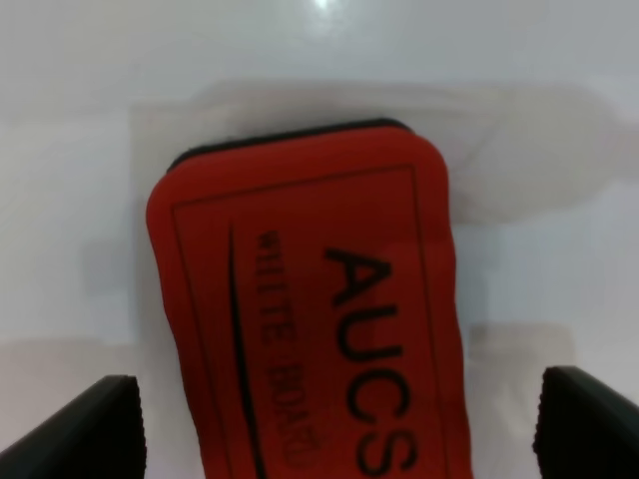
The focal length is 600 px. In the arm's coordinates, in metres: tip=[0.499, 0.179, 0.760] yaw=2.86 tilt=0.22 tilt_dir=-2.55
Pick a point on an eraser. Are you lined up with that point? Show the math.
Eraser: at (310, 310)
Where the gripper would land: (341, 390)
Offset right in the image ≈ -0.008 m
Offset up in the image ≈ 0.022 m
Image right, in the arm's axes = (cos(yaw), sin(yaw)) = (cos(2.86), sin(2.86)) = (-0.961, 0.278)
Image up, in the arm's axes = (-sin(yaw), cos(yaw)) = (-0.278, -0.961)
Move = offset right × image right + offset up × image up = -0.008 × (-0.961, 0.278) + 0.022 × (-0.278, -0.961) = (0.002, -0.023) m
Goal = tip + move = (0.499, 0.179) + (0.002, -0.023) = (0.501, 0.156) m
Length of the move = √(0.002² + (-0.023)²) = 0.023 m
Lined up (within 0.02 m)? 0.023 ≥ 0.02, so no
